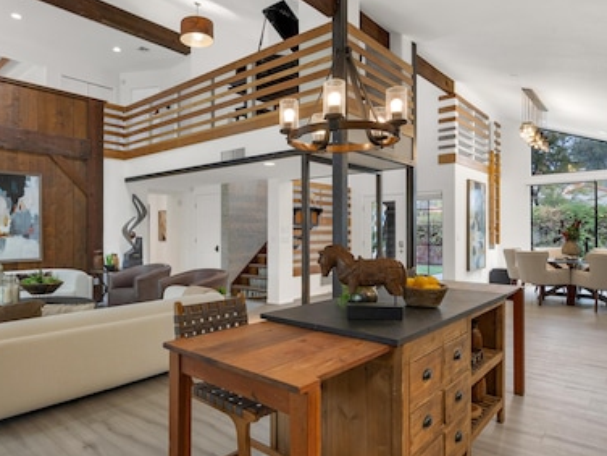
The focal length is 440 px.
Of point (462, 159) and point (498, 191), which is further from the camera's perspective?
point (498, 191)

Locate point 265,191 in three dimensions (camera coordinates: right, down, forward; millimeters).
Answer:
(-847, -748, 9173)

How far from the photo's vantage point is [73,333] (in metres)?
2.98

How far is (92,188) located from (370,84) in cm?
530

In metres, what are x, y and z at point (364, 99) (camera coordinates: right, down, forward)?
(0.38, -0.85, 2.98)

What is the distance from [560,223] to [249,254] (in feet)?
22.6

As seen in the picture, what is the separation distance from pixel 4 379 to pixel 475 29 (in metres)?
5.31

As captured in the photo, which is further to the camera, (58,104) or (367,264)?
(58,104)

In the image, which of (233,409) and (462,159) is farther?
(462,159)

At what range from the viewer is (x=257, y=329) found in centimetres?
205

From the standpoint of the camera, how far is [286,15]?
6.41 m

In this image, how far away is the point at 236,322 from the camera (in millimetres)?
2230

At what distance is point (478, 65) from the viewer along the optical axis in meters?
6.29

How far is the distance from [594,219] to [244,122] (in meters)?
8.03

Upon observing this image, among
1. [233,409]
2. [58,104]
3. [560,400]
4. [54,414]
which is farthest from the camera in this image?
[58,104]

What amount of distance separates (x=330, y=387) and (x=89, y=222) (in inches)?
271

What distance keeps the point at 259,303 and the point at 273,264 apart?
2.74 feet

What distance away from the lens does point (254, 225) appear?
9.07 meters

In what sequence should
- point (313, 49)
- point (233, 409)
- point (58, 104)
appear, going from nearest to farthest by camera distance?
point (233, 409) → point (313, 49) → point (58, 104)

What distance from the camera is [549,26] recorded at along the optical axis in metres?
4.27

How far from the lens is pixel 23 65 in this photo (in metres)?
8.53

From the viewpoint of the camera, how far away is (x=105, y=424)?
280 cm

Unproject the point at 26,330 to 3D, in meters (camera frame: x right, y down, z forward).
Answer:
(-1.89, 0.70, 2.78)
